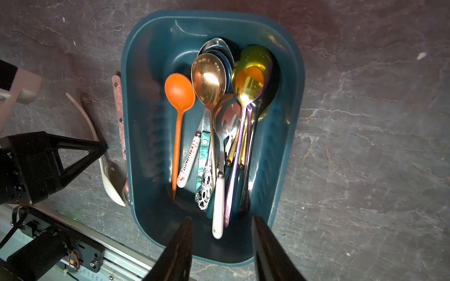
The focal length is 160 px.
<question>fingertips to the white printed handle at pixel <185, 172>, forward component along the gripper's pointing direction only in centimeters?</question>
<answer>11.9 cm.</answer>
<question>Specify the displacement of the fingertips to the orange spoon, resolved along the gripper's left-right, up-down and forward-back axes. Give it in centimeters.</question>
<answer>Left: 5.4 cm, up: 5.1 cm and forward: 13.2 cm.</answer>
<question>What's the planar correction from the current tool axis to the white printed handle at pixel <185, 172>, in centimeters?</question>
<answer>Left: 5.4 cm and down: 5.5 cm.</answer>
